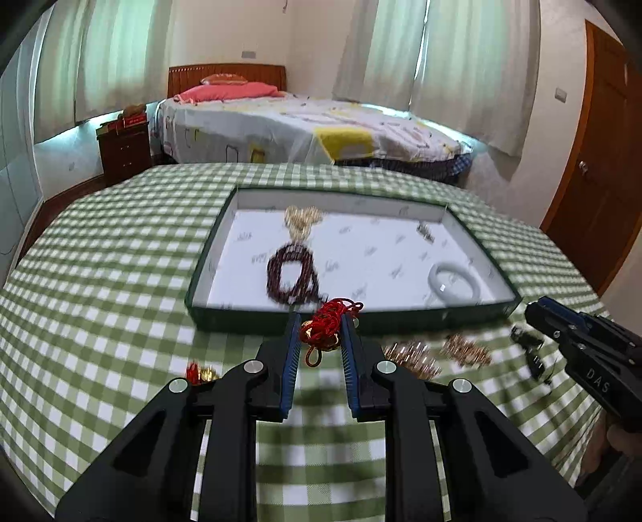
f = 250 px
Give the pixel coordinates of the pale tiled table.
No pale tiled table in this image.

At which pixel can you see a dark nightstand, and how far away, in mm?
x=125, y=149, 1340 millimeters

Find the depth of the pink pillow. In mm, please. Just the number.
1582

